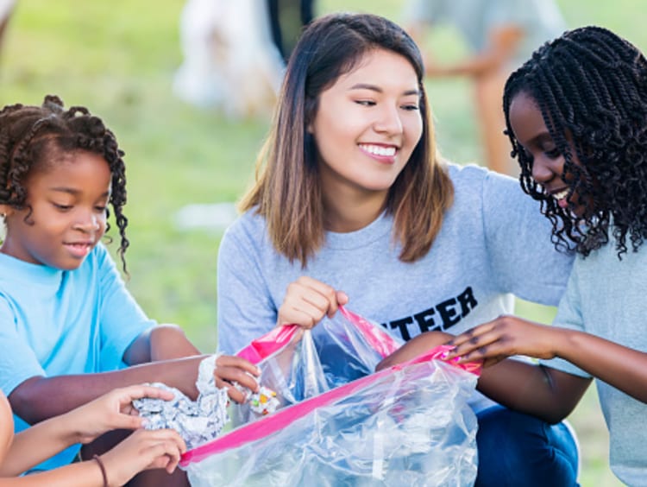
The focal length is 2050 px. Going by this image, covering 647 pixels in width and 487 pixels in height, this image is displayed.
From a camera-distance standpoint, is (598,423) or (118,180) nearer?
(118,180)

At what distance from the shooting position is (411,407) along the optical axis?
3.58 metres

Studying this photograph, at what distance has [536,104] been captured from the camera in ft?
12.2

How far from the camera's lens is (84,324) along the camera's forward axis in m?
4.32

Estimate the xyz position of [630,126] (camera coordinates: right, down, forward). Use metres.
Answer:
(0.54, -0.21, 3.62)

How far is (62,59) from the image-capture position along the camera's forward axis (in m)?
18.7

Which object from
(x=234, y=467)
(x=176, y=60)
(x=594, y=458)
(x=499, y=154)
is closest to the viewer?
(x=234, y=467)

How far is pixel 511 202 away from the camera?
14.0 ft

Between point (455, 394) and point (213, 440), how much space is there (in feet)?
1.52

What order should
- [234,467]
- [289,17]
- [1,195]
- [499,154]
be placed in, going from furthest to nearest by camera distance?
[289,17], [499,154], [1,195], [234,467]

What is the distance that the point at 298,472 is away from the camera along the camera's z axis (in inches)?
137

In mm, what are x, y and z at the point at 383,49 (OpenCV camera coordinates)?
(126, -407, 4312)

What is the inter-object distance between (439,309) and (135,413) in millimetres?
990

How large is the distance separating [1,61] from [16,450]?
14677 millimetres

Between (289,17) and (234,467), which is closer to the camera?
(234,467)

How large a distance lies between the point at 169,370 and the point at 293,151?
2.39ft

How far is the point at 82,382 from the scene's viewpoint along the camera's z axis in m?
3.90

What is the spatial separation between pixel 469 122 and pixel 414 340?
12.5m

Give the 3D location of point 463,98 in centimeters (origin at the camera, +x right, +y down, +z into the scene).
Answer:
(122, -126, 1780)

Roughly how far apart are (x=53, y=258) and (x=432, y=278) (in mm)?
802

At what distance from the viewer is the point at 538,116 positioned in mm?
3719

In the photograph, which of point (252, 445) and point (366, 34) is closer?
point (252, 445)

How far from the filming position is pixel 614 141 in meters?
3.60
